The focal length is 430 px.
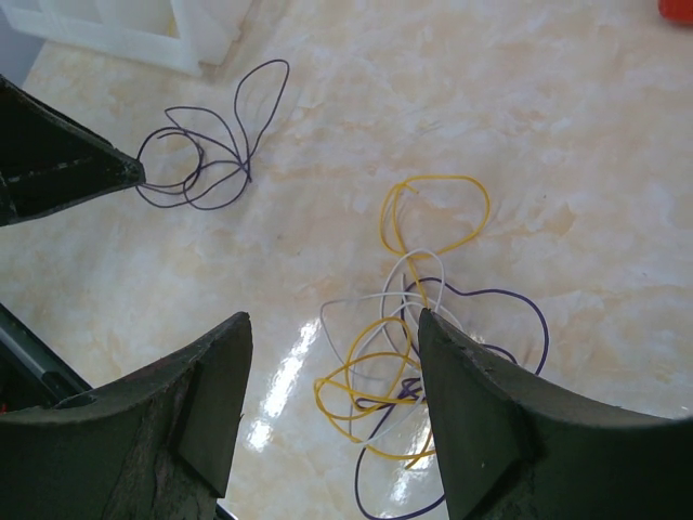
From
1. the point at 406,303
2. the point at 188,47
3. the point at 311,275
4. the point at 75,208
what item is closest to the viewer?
the point at 406,303

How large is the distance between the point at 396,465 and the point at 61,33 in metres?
0.571

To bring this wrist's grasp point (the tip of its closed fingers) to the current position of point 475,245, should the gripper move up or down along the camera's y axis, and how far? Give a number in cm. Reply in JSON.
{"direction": "up", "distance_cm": 3.2}

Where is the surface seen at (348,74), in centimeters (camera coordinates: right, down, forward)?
(0.1, -15.7, 35.0)

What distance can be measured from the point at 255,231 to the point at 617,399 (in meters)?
0.273

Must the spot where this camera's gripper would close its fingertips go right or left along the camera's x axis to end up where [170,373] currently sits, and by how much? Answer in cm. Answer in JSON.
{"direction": "left", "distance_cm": 3.3}

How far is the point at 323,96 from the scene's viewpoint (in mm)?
355

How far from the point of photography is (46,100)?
0.532 meters

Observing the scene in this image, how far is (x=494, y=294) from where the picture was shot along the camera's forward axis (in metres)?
0.265

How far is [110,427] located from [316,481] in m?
0.258

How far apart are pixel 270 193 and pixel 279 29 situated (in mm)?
165

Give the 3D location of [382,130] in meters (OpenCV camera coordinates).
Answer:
(0.028, -0.102, 0.324)

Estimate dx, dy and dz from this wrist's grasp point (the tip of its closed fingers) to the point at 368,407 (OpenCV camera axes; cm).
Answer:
(1.8, 7.0, 11.7)

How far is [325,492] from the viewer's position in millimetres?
279

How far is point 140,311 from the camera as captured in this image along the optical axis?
0.382 metres

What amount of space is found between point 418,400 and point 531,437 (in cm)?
21.4

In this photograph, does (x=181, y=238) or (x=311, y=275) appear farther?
(x=181, y=238)

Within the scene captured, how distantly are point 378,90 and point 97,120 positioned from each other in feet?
1.112

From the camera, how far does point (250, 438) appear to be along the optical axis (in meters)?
0.309

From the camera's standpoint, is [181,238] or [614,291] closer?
[614,291]

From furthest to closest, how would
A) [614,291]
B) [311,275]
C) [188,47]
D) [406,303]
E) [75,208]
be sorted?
[75,208] → [188,47] → [311,275] → [406,303] → [614,291]

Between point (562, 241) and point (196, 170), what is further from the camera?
point (196, 170)

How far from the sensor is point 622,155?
0.833ft

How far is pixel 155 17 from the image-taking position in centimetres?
43.9

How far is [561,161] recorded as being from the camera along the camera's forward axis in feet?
0.875

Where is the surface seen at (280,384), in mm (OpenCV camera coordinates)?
(-48, 88, 310)

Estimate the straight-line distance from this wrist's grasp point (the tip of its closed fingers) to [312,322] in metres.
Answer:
0.165
